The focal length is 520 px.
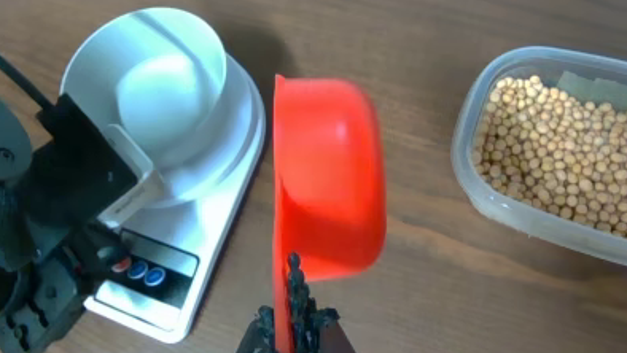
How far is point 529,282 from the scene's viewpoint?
0.353 meters

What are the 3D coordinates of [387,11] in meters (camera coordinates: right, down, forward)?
(0.062, -0.141, 0.444)

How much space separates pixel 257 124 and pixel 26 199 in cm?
18.0

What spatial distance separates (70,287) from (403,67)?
0.970 feet

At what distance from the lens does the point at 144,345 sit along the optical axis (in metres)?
0.362

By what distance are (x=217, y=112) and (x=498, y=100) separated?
18.2cm

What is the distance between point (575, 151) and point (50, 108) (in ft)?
0.992

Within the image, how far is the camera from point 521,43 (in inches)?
16.52

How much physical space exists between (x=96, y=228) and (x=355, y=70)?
0.236 meters

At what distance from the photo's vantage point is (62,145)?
257 mm

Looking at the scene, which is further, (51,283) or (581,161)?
(581,161)

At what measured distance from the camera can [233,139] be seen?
1.216ft

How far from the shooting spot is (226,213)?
369 mm

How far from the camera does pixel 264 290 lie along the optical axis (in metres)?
0.367

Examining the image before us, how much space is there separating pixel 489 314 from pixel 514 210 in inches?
3.45

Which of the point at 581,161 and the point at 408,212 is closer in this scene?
the point at 581,161

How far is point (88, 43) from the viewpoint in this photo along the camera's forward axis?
0.359 metres

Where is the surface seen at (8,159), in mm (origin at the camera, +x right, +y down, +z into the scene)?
(-115, -6, 186)

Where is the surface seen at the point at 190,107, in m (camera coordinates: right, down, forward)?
(-0.093, -0.052, 0.383)

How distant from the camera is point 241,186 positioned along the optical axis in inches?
14.86

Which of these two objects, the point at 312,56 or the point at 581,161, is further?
the point at 312,56

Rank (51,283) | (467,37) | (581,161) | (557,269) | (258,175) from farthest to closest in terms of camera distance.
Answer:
(467,37)
(258,175)
(557,269)
(581,161)
(51,283)

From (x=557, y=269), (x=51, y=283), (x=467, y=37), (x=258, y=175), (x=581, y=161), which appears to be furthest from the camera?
(x=467, y=37)
